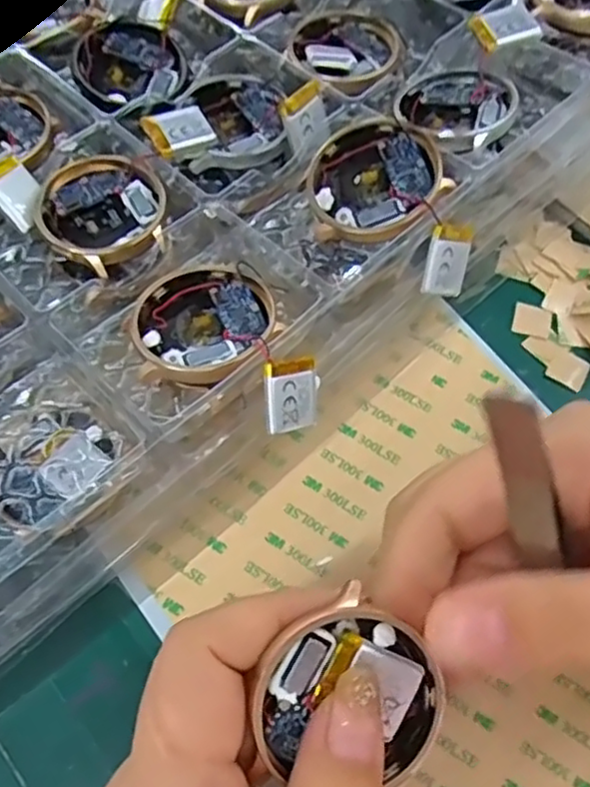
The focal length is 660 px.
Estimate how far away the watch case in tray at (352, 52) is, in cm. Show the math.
Edge pixels: (304, 22), (390, 72)
Actual size ≈ 4.0 cm
Size in the image = √((390 − 304)² + (72 − 22)²) = 99 px
Distance = focal length × actual size ÷ size in the image = 660 × 4.0 ÷ 99 = 26.7 cm
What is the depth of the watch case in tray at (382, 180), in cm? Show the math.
Edge pixels: (307, 180), (443, 180)
Actual size ≈ 4.6 cm
Size in the image = 443 − 307 = 136 px
Distance = focal length × actual size ÷ size in the image = 660 × 4.6 ÷ 136 = 22.3 cm
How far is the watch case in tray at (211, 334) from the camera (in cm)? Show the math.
Edge pixels: (130, 324), (277, 324)
Actual size ≈ 4.6 cm
Size in the image = 277 − 130 = 147 px
Distance = focal length × actual size ÷ size in the image = 660 × 4.6 ÷ 147 = 20.7 cm
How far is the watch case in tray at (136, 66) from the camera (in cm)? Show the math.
Edge pixels: (71, 67), (188, 68)
Actual size ≈ 4.6 cm
Size in the image = √((188 − 71)² + (68 − 67)²) = 117 px
Distance = focal length × actual size ÷ size in the image = 660 × 4.6 ÷ 117 = 25.9 cm
